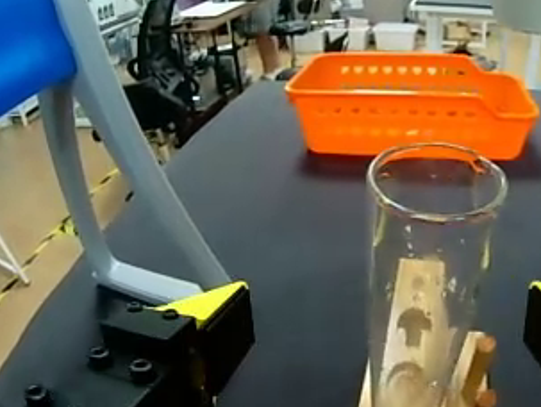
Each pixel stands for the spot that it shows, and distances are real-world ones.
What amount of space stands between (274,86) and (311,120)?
28.4 centimetres

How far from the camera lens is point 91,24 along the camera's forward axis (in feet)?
0.599

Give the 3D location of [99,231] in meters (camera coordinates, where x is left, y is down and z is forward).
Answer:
(0.154, 0.028, 0.313)

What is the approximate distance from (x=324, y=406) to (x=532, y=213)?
26.7 cm

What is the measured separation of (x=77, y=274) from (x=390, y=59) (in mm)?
477

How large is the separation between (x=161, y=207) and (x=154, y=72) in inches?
55.64

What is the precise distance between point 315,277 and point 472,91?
35.2cm

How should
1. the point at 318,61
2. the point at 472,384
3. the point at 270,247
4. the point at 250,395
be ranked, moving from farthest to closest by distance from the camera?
the point at 318,61 > the point at 270,247 > the point at 250,395 > the point at 472,384

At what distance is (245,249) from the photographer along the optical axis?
355 mm

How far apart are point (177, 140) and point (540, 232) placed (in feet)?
6.899

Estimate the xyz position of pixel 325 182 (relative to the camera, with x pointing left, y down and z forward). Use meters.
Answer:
(-0.061, -0.023, 0.416)

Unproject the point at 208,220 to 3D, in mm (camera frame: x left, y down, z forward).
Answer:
(67, 19, 399)

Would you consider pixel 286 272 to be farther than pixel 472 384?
Yes

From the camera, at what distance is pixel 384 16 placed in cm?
324.8

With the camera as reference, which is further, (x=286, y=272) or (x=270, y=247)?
(x=270, y=247)

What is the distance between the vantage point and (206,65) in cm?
259.9

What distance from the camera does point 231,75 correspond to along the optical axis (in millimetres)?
2779

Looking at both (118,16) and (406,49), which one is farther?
(406,49)

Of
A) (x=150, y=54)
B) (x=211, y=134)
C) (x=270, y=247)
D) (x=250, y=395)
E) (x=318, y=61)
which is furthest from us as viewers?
(x=150, y=54)

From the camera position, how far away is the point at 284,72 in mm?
1961

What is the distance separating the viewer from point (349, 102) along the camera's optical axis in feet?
1.294

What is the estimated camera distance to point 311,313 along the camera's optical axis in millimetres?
284

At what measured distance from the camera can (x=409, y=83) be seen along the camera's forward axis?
0.485 meters
